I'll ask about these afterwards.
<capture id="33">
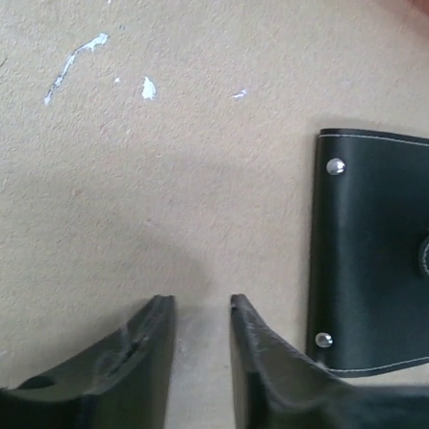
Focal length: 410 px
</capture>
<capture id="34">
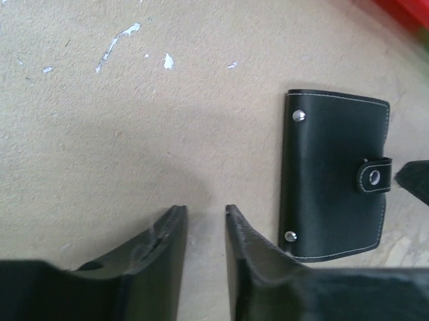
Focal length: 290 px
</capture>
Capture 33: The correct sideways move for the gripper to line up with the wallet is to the right.
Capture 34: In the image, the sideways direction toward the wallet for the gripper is right.
